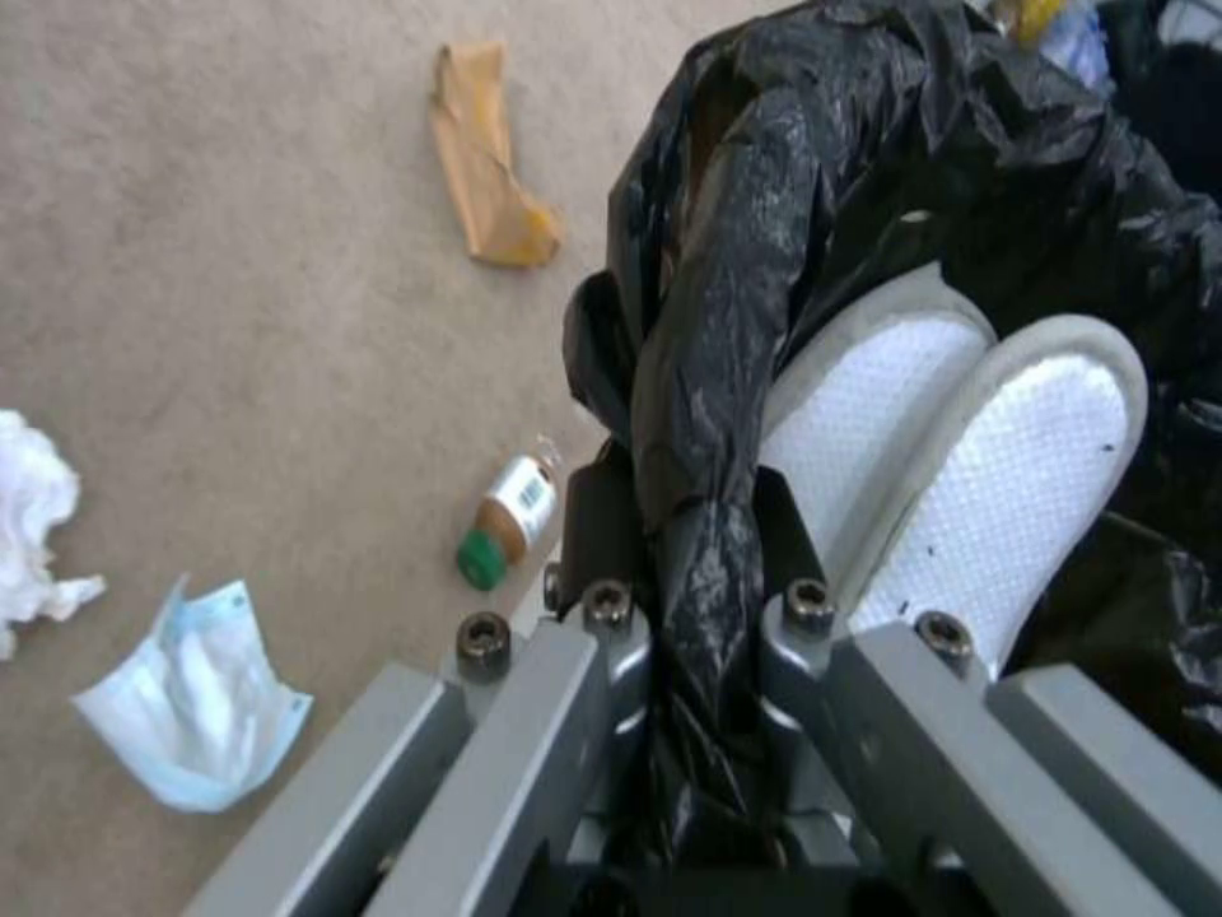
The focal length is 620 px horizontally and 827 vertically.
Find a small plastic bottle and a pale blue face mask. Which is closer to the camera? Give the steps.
Small plastic bottle: pixel (519, 501), depth ≈ 53.2 cm
Pale blue face mask: pixel (197, 715), depth ≈ 38.1 cm
Compare the depths: 38.1 < 53.2
Closer to the camera: pale blue face mask
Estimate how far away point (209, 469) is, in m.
0.45
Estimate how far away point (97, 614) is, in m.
0.39
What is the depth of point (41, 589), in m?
0.36
